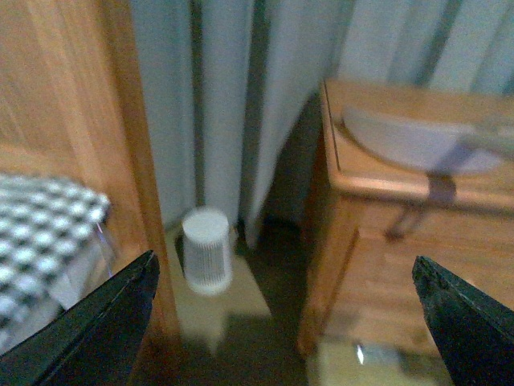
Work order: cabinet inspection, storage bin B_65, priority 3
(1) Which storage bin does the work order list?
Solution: The work order lists storage bin B_65.
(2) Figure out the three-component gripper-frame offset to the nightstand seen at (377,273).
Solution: Move the gripper 17.0 cm right, 26.2 cm down and 27.3 cm forward.
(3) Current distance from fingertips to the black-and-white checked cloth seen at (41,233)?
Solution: Looks like 27.3 cm.
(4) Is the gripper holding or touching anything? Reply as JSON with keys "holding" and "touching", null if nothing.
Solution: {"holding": null, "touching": null}
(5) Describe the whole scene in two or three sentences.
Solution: A blurry indoor view shows a wooden post and a black-and-white checked surface on the left, with a wooden cabinet on the right that has a grey object on top. Between them, a white cylindrical object sits low down in front of a pale grey backdrop. Two dark gripper fingers come in from the lower left and lower right.
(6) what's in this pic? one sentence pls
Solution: A blurred wrist-camera view of a room with wooden furniture, a checked surface and a white cylinder, framed by two dark gripper fingers.
